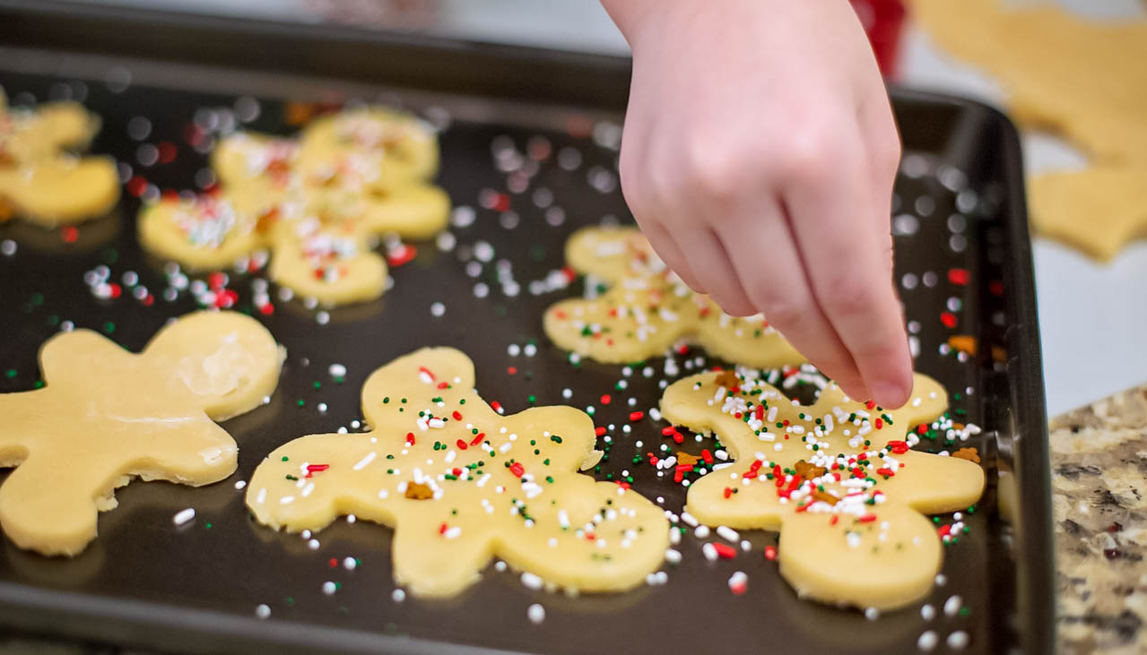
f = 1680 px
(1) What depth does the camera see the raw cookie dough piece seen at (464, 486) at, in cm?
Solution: The camera is 37 cm from the raw cookie dough piece seen at (464, 486).
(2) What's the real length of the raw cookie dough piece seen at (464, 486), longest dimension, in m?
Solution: Looks like 0.09 m.
